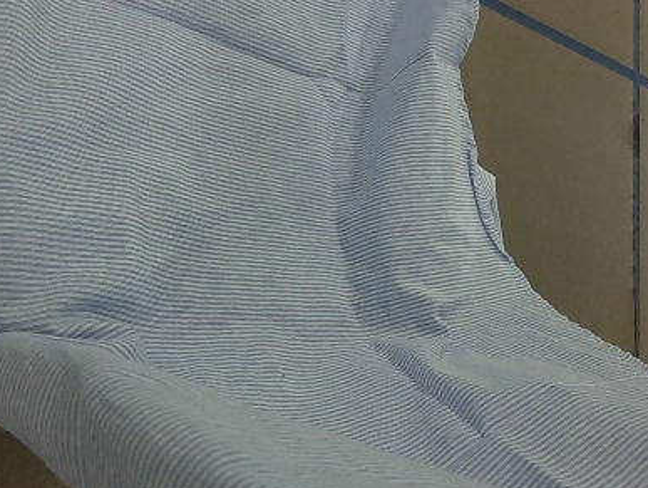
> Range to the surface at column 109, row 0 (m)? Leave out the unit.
0.375
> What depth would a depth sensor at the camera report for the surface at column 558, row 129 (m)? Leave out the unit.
0.615
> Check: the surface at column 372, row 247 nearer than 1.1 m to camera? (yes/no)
yes
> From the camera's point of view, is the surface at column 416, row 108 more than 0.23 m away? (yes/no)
yes
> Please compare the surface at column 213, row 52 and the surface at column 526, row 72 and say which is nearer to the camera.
surface at column 213, row 52
